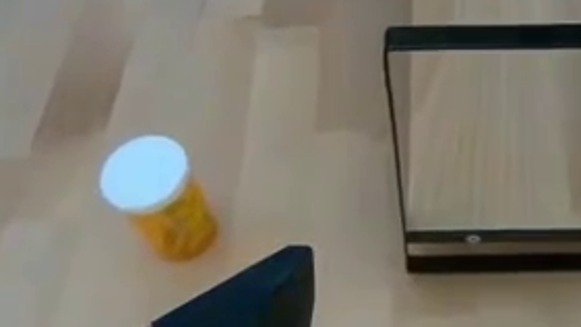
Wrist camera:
Range to the surface at <29, 135> (cm)?

48.9 cm.

The surface at <40, 261> is how far from the camera (cm)?

42.8 cm.

Going by depth from the camera, is the surface at <548, 46> the nearer one relative to the surface at <222, 236>? Reply YES or NO.

YES.

Find the distance between the surface at <54, 296> and the camera. [cm]

41.2 cm.

Straight-line distance, the surface at <548, 46> to the surface at <474, 116> (cm)?

15.4 cm.

